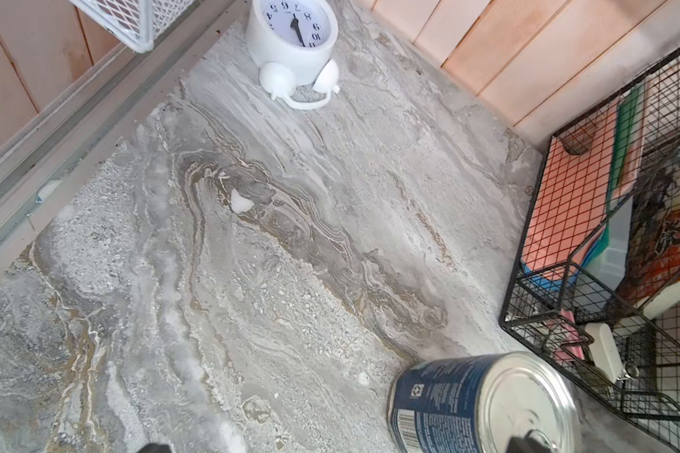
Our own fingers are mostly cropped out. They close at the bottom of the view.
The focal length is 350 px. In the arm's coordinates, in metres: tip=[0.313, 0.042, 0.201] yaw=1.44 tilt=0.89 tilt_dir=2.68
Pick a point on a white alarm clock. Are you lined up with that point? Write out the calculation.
White alarm clock: at (290, 22)
Going straight down, the gripper lands at: (243, 414)
Error right in the picture ≈ 0.010 m
Error up in the picture ≈ 0.337 m
Picture right, in the arm's axes = (cos(yaw), sin(yaw)) = (cos(1.44), sin(1.44)) = (0.130, 0.991)
Picture up, in the arm's axes = (-sin(yaw), cos(yaw)) = (-0.991, 0.130)
Move = error right × picture right + error up × picture up = 0.010 × (0.130, 0.991) + 0.337 × (-0.991, 0.130) = (-0.333, 0.054) m
New position = tip + move = (0.313, 0.042) + (-0.333, 0.054) = (-0.020, 0.096) m
Distance to move = √((-0.333)² + 0.054²) = 0.337 m
Lined up (within 0.02 m)? 0.337 ≥ 0.02, so no
